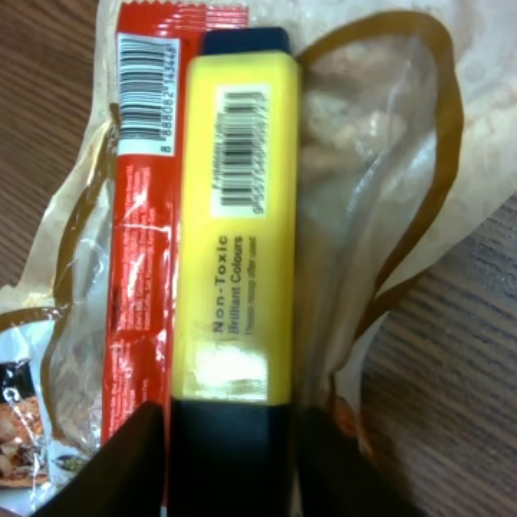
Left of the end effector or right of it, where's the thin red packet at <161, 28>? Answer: left
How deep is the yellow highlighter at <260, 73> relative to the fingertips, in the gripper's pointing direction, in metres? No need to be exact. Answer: 0.04 m
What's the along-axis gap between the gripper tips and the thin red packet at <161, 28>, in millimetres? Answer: 58 mm
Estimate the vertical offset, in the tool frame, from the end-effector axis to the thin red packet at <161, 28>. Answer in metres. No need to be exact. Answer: 0.07 m up
